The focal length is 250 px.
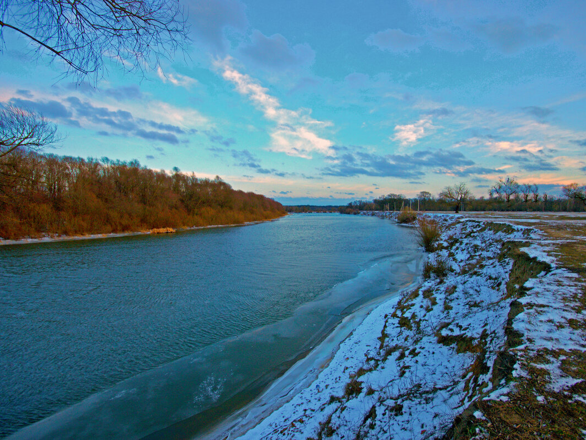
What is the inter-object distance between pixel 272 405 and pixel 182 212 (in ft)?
151

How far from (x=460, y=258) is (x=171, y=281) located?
12141 millimetres

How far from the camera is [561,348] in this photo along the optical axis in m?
2.58

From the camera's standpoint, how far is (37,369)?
17.8 ft

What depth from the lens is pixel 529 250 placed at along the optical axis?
6.41 m

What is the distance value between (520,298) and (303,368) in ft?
13.2

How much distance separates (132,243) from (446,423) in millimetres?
27984

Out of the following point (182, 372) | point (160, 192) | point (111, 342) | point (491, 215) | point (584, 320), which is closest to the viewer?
point (584, 320)

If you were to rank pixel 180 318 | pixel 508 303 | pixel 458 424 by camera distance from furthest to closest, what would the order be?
1. pixel 180 318
2. pixel 508 303
3. pixel 458 424

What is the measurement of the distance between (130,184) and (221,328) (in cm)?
4003

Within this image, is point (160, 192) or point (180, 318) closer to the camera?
point (180, 318)

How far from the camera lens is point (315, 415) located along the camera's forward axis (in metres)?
3.26

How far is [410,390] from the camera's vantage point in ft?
10.1

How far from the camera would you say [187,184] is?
53.5 meters

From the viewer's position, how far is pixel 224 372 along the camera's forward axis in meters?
5.19

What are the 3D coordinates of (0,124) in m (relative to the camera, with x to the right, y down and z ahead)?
(-12.59, -4.12, 11.54)

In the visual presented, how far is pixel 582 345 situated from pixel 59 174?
1690 inches

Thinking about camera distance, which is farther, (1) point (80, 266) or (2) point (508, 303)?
(1) point (80, 266)

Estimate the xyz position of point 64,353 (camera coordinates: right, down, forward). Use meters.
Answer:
(-5.15, 3.02, 5.98)

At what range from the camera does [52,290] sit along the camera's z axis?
10440mm

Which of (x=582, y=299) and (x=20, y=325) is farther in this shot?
(x=20, y=325)

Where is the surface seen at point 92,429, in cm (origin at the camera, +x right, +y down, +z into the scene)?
(-305, 320, 402)

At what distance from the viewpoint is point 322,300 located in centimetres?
897
